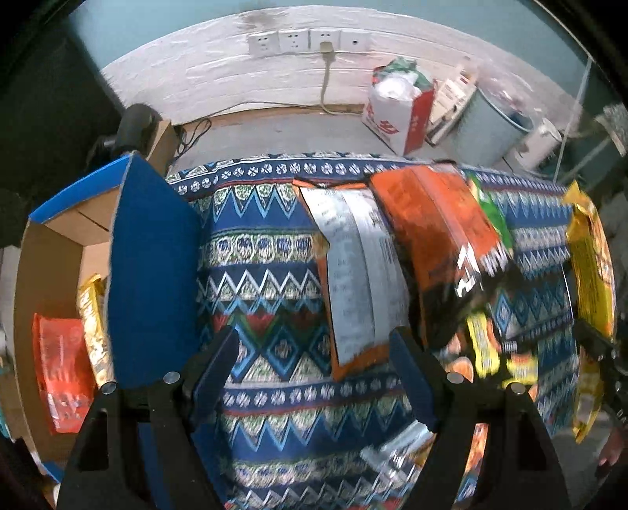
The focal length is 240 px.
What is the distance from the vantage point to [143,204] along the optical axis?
0.421ft

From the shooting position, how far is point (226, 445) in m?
0.156

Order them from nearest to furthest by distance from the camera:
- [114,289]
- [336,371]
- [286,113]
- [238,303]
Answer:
[114,289] → [336,371] → [238,303] → [286,113]

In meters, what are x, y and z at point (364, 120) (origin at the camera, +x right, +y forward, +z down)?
(0.175, 0.703, -0.488)

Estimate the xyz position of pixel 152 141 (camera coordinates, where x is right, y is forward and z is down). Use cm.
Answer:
(-53.1, 59.4, -41.0)

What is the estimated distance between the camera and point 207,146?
707mm

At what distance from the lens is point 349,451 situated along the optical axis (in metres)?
0.169

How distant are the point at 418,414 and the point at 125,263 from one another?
0.525ft

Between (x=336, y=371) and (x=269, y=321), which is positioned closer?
(x=336, y=371)

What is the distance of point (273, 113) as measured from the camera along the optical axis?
729 mm

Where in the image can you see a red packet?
[59,361]

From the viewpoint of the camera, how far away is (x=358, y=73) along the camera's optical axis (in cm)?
57.4

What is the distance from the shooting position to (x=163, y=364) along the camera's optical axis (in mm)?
129

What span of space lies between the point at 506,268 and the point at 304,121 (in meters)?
0.793

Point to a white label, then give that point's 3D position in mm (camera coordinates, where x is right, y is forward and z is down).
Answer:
(357, 275), at (32, 166, 8)

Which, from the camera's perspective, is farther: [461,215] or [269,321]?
[269,321]

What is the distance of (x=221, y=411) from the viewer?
16.5 cm

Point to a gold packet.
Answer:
[92, 322]

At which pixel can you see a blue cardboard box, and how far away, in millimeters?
(149, 267), 133 millimeters

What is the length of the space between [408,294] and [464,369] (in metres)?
0.085

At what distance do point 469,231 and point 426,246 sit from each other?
35 mm
